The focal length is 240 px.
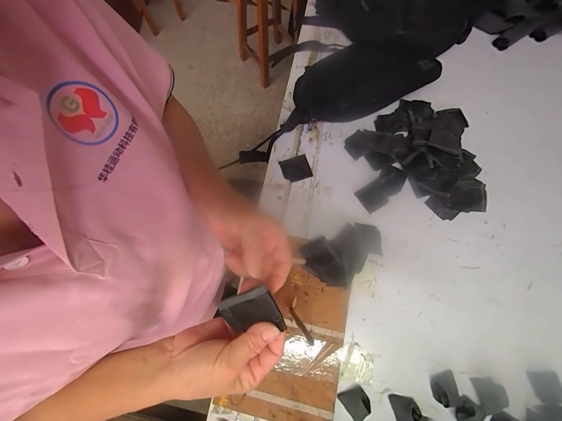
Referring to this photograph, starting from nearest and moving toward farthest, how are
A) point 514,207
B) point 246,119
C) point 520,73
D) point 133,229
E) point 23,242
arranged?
point 23,242
point 133,229
point 514,207
point 520,73
point 246,119

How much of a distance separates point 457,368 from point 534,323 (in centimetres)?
15.7

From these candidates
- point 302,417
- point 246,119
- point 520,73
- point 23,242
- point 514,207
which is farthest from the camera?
point 246,119

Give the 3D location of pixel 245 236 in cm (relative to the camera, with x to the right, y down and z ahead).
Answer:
(-3.4, 2.4, 22.8)

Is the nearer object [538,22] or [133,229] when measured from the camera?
[133,229]

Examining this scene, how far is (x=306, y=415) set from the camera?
1.162 feet

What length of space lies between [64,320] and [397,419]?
1.452 ft

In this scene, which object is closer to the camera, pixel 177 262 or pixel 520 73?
pixel 177 262

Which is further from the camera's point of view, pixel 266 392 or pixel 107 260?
pixel 266 392

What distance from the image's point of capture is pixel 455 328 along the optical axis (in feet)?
1.298

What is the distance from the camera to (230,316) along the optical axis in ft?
0.776

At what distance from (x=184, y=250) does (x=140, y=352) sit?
11.4cm

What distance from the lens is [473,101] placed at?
1.702ft

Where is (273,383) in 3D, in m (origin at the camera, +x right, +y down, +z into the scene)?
(-0.011, 0.261, 0.368)

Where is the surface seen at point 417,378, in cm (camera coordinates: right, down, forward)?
(21.0, 26.0, 37.6)

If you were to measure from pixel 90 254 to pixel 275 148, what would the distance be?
0.365m

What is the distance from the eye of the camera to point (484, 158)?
1.567 ft

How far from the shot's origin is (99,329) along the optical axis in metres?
0.214

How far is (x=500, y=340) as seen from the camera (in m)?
0.391

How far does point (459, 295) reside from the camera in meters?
0.408

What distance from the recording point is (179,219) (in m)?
0.283

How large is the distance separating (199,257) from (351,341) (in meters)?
0.275

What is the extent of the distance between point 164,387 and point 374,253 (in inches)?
13.76
